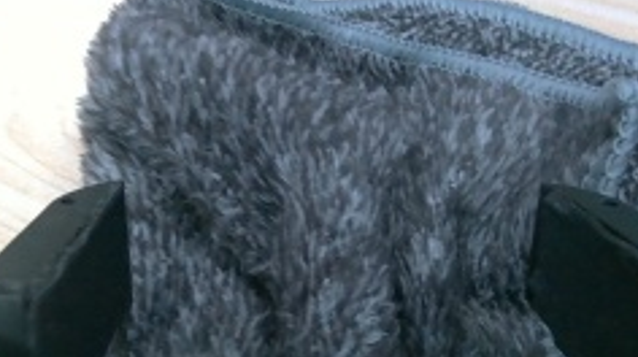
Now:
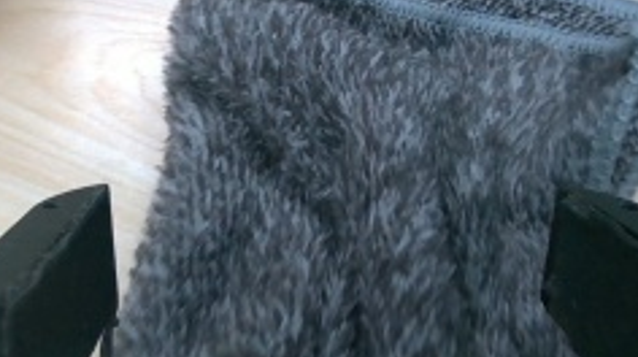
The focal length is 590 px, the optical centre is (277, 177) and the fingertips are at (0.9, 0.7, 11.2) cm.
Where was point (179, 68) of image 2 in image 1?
[94, 115]
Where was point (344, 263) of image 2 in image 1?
[281, 356]
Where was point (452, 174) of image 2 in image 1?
[408, 250]
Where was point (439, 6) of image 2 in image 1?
[398, 39]
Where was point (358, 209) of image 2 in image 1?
[295, 300]
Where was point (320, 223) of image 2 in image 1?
[257, 298]
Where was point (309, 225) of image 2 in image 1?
[244, 303]
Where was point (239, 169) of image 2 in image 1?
[163, 235]
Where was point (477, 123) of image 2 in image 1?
[438, 185]
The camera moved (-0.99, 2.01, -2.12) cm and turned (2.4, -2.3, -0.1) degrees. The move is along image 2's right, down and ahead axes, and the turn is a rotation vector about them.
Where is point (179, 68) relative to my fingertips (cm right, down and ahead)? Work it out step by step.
Same point in image 1: (94, 115)
Lens distortion: small
Corrected for the turn = (94, 115) rotated by (-2.4, 2.3, 0.1) degrees = (120, 140)
Shift in y = 140 - 68 = 72 px
Pixels from centre = 140 - 177 = -37 px
Depth = (focal length * move down - pixels from centre * move ahead) / shift = (590 * 2.01 - (-37) * (-2.12)) / 72 = (1185.9 - 78.44) / 72 = 1107.46 / 72 = 15.4 cm
Right of the camera = (x - centre x) * depth / focal length = (179 - 277) * 15.4 / 590 = -2.6 cm
Down from the camera = (y - centre y) * depth / focal length = (68 - 177) * 15.4 / 590 = -2.8 cm
From the fingertips = (right, down, depth) - fingertips = (-2.6, -2.8, 15.4) - (0.9, 0.7, 11.2) = (-3.5, -3.5, 4.2) cm
Between the fingers? no
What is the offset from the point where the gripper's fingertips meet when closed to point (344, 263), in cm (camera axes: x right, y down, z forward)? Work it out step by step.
Same point in image 1: (281, 356)
Lens distortion: small
Corrected for the turn = (281, 356) rotated by (-2.4, 2.3, 0.1) degrees = (305, 384)
Shift in y = 384 - 263 = 121 px
Pixels from centre = 384 - 177 = 207 px
Depth = (focal length * move down - pixels from centre * move ahead) / shift = (590 * 2.01 - 207 * (-2.12)) / 121 = (1185.9 - (-438.84)) / 121 = 1624.74 / 121 = 13.4 cm
Right of the camera = (x - centre x) * depth / focal length = (344 - 277) * 13.4 / 590 = 1.5 cm
Down from the camera = (y - centre y) * depth / focal length = (263 - 177) * 13.4 / 590 = 2.0 cm
From the fingertips = (right, down, depth) - fingertips = (1.5, 2.0, 13.4) - (0.9, 0.7, 11.2) = (0.6, 1.3, 2.2) cm
Between the fingers? no
